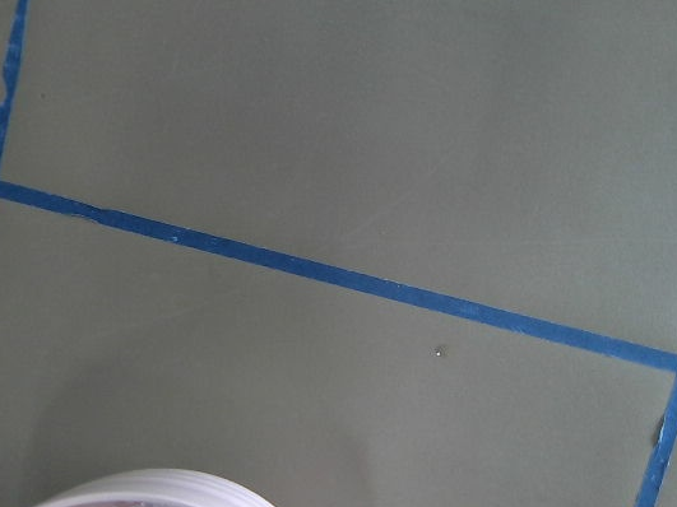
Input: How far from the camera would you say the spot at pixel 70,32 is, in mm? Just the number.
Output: 321
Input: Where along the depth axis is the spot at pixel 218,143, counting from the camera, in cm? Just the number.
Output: 32
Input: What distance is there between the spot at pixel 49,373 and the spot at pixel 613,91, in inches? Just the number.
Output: 14
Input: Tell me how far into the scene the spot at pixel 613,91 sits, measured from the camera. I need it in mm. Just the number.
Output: 313
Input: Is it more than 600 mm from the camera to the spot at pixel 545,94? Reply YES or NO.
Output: NO
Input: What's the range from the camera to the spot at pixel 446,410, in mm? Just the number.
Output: 328
